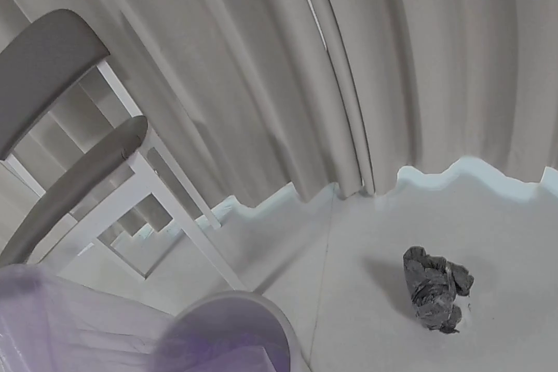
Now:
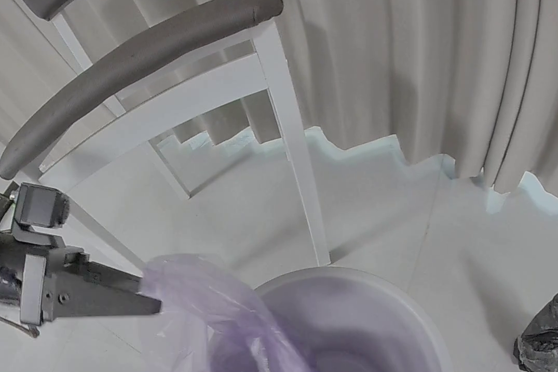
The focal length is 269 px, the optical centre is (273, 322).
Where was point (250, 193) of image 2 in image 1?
[189, 262]
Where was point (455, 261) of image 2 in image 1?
[353, 264]
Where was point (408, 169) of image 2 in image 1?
[308, 205]
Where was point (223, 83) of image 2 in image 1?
[123, 197]
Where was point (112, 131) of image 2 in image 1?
[64, 243]
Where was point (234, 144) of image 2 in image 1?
[172, 227]
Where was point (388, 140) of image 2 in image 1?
[287, 188]
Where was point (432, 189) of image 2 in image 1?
[327, 215]
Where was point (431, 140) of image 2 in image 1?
[314, 176]
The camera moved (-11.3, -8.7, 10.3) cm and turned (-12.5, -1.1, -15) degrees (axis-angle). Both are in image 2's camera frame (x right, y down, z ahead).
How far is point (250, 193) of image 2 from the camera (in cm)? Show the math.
Same point in image 1: (189, 262)
Lens distortion: too large to triangulate
Depth by eye: about 68.3 cm
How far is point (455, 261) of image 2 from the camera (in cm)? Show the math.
Same point in image 1: (353, 264)
Lens distortion: too large to triangulate
Depth by eye: about 45.8 cm
